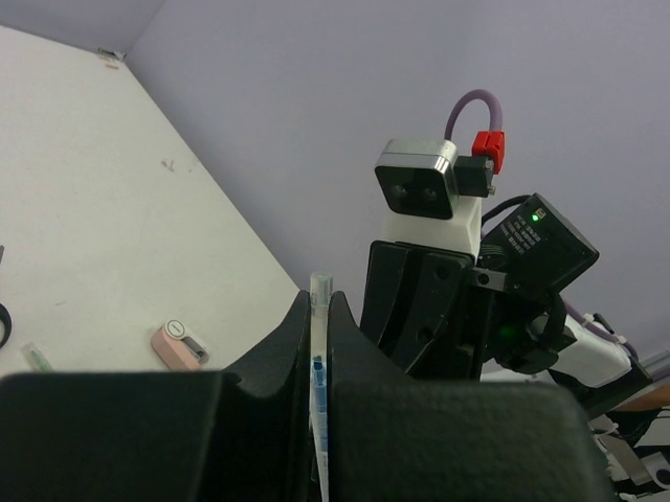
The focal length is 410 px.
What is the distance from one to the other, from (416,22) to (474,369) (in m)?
0.62

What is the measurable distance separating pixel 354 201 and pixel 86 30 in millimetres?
559

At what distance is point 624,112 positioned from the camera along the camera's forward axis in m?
0.60

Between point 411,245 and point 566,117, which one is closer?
point 411,245

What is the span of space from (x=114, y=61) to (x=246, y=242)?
16.66 inches

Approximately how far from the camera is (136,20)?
0.76 m

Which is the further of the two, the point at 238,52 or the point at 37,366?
the point at 238,52

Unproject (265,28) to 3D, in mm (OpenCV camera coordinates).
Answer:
(-137, -406, 729)

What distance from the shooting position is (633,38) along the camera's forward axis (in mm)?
581

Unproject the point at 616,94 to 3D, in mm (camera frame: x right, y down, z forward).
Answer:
(409, -238, 601)

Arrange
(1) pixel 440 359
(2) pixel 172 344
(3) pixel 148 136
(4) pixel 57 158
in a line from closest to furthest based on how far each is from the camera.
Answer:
(1) pixel 440 359, (2) pixel 172 344, (4) pixel 57 158, (3) pixel 148 136

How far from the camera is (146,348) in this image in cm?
43.2

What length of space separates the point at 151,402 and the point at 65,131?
2.096 ft

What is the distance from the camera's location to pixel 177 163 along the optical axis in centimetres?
70.1

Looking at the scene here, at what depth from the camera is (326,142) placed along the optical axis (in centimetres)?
73.8

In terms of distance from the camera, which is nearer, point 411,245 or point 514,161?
point 411,245

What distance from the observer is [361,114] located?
28.01 inches

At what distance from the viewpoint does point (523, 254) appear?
27.0 centimetres

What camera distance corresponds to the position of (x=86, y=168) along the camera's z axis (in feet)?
1.73

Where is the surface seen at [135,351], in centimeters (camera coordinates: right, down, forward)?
(-21.4, 10.2, 42.1)

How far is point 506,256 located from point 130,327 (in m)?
0.38

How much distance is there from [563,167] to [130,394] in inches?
28.54

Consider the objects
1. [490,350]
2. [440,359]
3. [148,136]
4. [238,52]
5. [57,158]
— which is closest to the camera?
[440,359]
